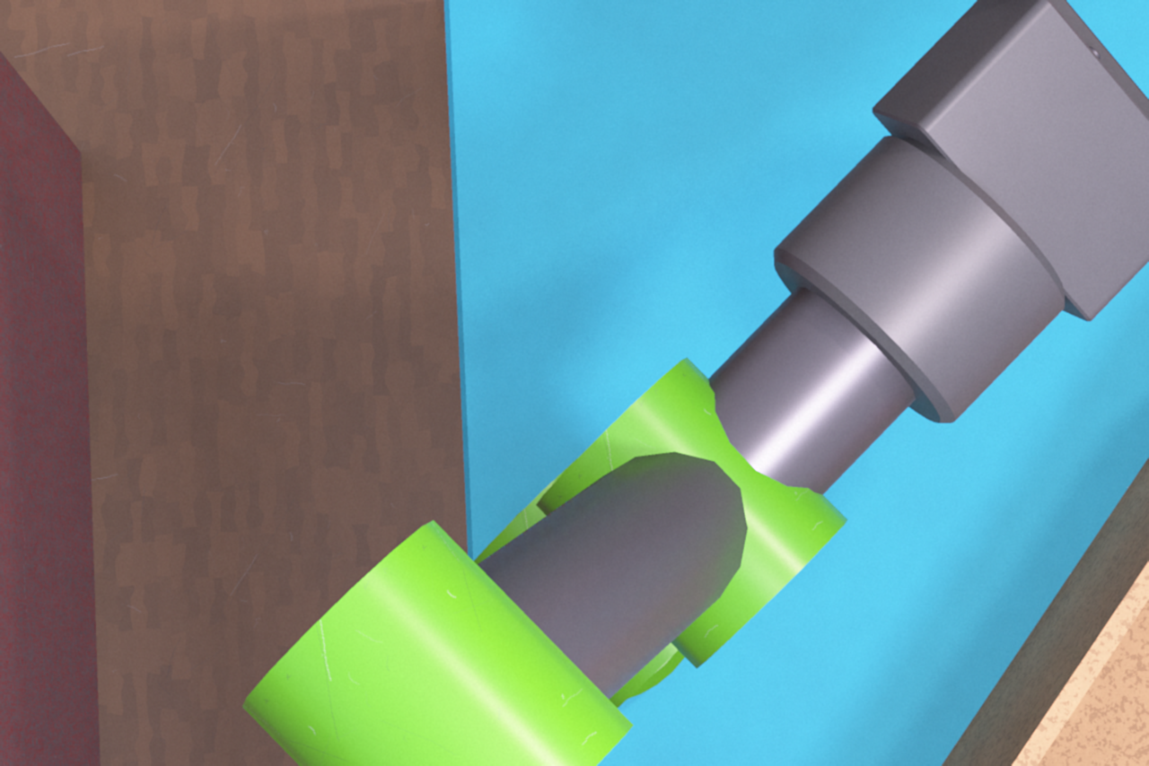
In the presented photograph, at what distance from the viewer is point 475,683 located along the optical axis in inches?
29.38

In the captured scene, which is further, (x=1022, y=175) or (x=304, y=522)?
(x=304, y=522)

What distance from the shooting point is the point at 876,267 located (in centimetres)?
94.0

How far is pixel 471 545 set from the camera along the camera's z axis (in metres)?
1.251

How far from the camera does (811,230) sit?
0.958 metres

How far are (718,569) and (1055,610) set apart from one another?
34.3 centimetres

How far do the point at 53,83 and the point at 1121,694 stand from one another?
1.020 m

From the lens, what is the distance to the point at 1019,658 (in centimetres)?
123.2

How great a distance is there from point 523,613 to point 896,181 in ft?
0.762

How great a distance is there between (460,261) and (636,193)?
72 mm

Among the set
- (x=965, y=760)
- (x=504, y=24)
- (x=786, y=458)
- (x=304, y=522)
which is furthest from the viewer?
(x=304, y=522)

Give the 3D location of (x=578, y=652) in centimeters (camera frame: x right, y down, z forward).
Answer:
(0.1, 6.5, 80.0)

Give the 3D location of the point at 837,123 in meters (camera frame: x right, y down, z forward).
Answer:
(0.101, -0.100, 1.268)

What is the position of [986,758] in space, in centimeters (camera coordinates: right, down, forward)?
(14.3, 13.0, 114.1)

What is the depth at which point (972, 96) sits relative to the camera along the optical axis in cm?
94.7

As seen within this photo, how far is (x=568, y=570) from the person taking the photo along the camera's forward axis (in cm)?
82.2

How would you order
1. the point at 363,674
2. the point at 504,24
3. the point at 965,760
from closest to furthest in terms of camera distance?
the point at 363,674 < the point at 965,760 < the point at 504,24

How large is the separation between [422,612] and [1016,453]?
54.8 cm

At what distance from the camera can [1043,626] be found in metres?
1.226

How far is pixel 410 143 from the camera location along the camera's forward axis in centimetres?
206.0

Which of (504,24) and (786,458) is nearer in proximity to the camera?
(786,458)

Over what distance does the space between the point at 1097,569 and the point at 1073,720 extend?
0.268 ft

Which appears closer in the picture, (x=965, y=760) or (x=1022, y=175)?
(x=1022, y=175)
